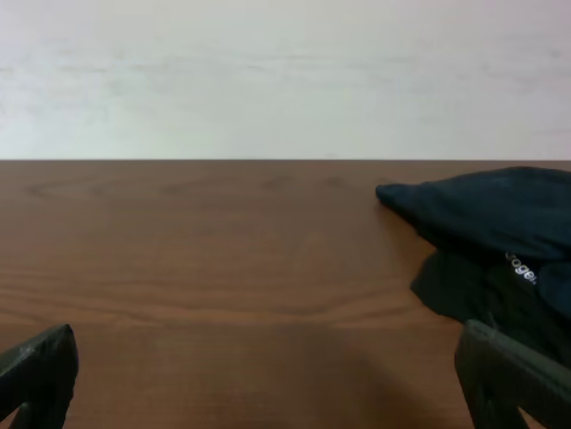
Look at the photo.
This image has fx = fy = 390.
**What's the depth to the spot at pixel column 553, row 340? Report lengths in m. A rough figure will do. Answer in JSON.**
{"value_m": 0.29}

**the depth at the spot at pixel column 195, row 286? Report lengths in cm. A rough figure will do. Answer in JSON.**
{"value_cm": 36}

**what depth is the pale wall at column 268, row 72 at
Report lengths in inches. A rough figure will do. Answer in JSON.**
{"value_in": 22}

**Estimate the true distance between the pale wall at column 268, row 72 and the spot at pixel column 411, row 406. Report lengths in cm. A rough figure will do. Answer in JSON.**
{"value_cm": 45}

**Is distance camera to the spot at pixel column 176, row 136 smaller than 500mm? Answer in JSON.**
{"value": false}

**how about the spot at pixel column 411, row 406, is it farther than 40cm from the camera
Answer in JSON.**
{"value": false}

